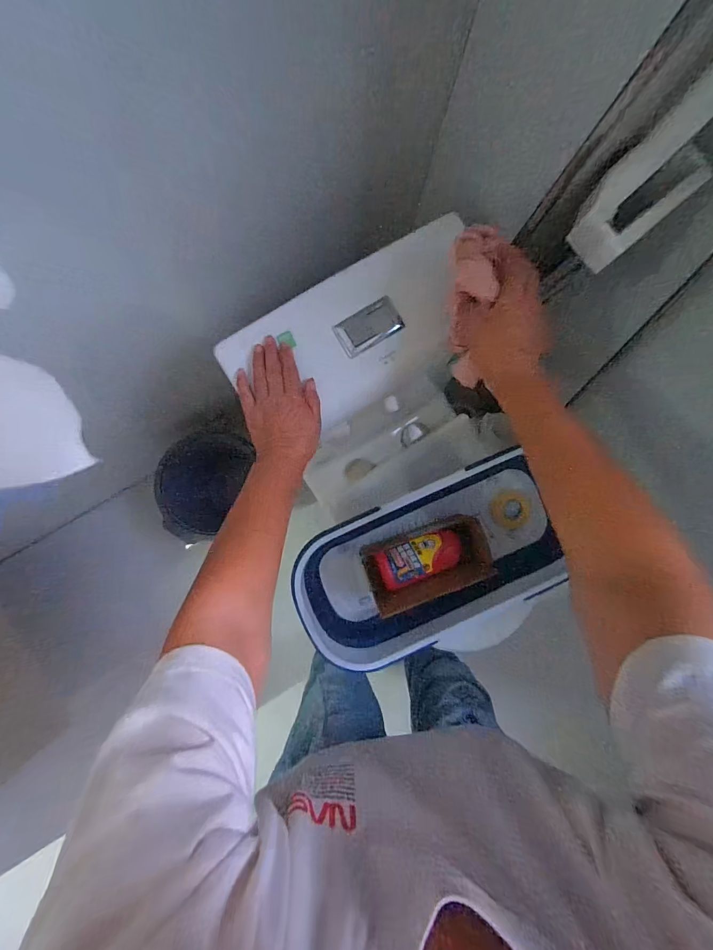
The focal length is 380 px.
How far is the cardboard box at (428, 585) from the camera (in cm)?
74.7
